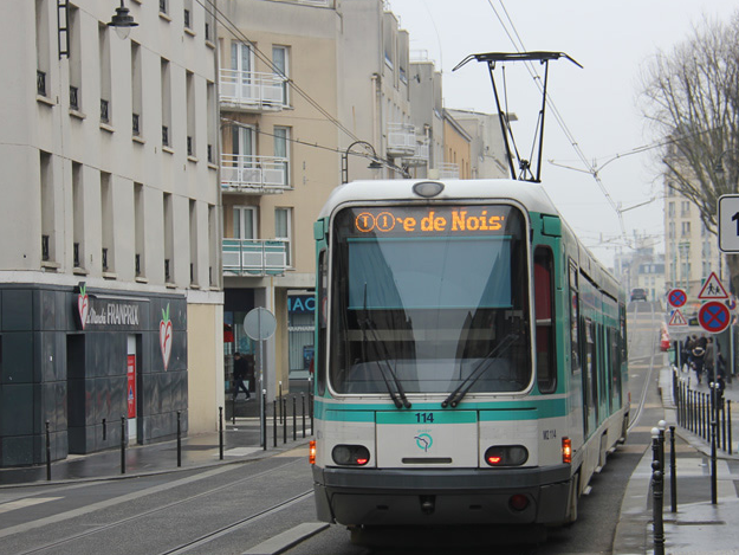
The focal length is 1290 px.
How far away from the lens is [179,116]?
34.5m

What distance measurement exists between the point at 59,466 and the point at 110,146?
8.19m

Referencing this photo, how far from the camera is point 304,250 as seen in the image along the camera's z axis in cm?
5295

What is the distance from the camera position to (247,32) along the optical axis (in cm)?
5234

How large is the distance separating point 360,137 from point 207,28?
833 inches

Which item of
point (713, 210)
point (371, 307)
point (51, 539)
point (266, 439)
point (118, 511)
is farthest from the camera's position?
point (713, 210)

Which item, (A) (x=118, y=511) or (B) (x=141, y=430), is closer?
(A) (x=118, y=511)

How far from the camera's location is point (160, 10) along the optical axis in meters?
33.5

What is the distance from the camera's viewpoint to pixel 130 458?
87.9 feet

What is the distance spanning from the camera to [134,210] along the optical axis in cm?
3173

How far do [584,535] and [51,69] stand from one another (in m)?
17.4

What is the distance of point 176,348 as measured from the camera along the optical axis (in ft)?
110

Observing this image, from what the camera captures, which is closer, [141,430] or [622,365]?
[622,365]

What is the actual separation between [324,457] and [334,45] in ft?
144

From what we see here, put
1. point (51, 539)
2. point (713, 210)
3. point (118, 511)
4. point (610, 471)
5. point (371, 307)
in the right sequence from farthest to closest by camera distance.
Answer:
point (713, 210), point (610, 471), point (118, 511), point (51, 539), point (371, 307)

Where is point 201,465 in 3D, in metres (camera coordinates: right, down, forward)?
(-3.23, 3.62, 24.79)

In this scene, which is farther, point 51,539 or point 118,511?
point 118,511

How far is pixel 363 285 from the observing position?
11425mm

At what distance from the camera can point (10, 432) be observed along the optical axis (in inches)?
979

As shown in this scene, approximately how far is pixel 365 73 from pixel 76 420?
34421 mm

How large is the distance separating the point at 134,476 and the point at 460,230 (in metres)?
13.4

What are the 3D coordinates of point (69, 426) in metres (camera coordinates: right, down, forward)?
(-6.50, 3.23, 27.93)

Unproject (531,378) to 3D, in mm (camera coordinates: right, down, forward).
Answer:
(1410, 875, 11194)
